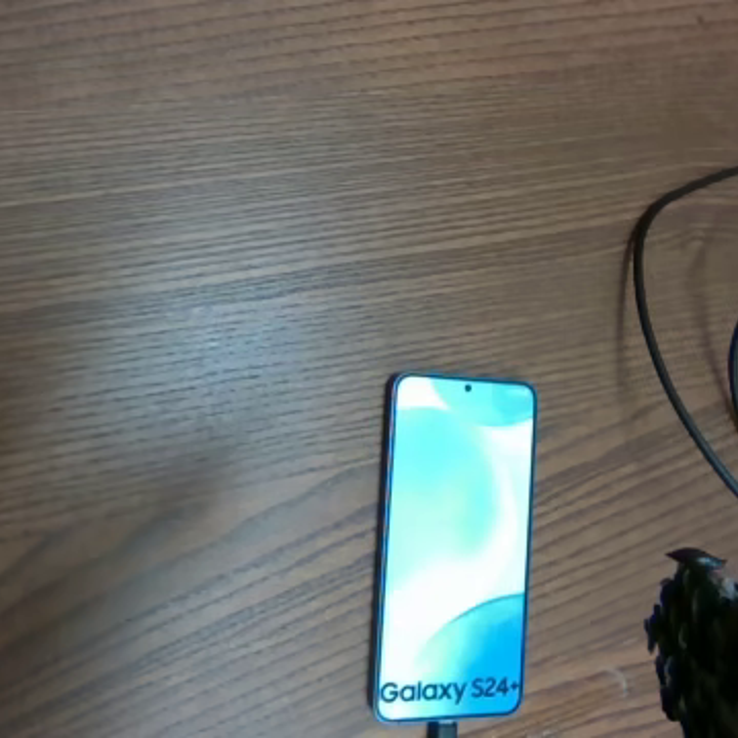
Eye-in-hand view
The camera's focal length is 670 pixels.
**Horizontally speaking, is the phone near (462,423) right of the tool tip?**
Yes.

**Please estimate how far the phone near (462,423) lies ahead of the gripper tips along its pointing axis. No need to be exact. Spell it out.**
Twenty centimetres.

